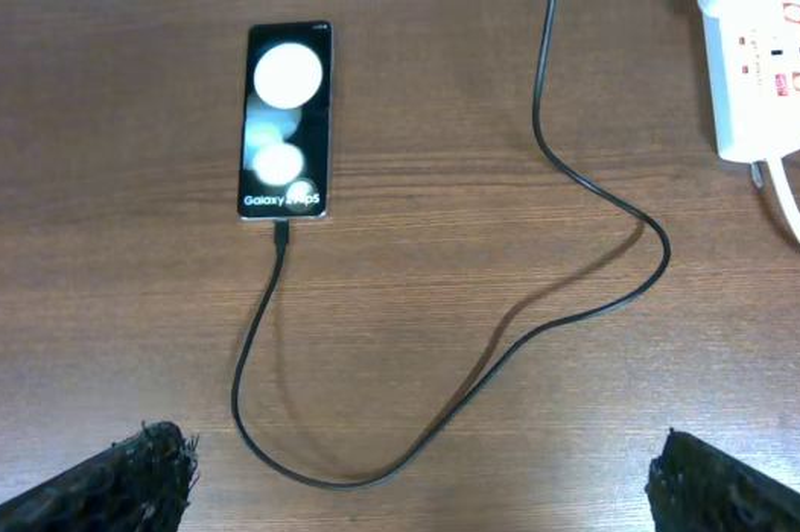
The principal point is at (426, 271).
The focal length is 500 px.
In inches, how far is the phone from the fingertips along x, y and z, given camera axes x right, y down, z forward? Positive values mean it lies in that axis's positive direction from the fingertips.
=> (-4.3, -5.6, 11.6)
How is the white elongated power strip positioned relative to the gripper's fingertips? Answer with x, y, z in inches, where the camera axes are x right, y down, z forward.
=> (9.6, -5.8, 9.9)
